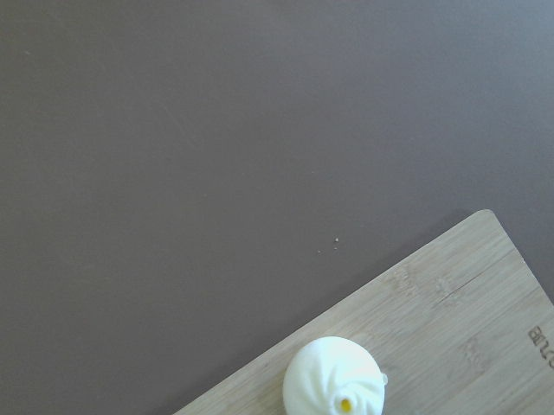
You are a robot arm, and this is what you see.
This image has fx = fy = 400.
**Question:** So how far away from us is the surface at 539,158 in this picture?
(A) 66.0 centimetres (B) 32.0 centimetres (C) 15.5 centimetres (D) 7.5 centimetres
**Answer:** (B) 32.0 centimetres

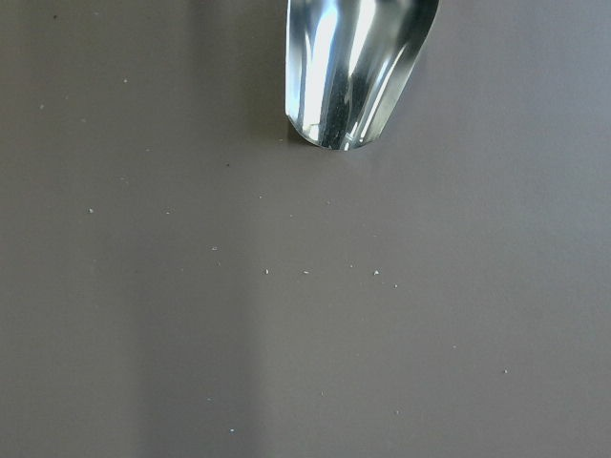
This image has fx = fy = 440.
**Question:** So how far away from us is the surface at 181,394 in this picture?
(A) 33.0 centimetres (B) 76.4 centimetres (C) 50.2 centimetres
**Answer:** (A) 33.0 centimetres

